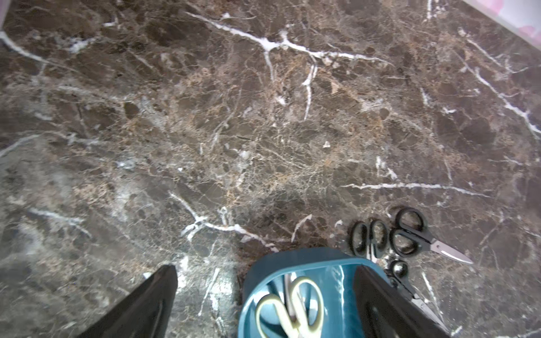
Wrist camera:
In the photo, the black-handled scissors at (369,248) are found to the right of the gripper.
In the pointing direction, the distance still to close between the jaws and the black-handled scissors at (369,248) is 12.9 centimeters.
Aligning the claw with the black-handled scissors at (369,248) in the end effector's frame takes 14.8 centimeters right and 12.7 centimeters down.
